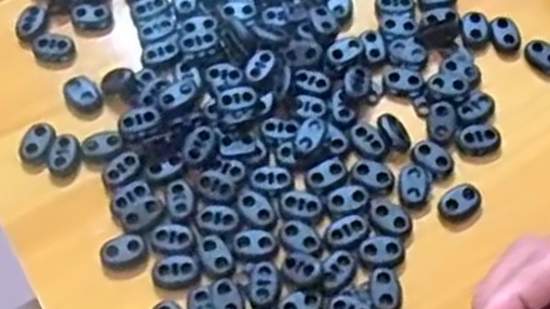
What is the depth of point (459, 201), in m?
0.397
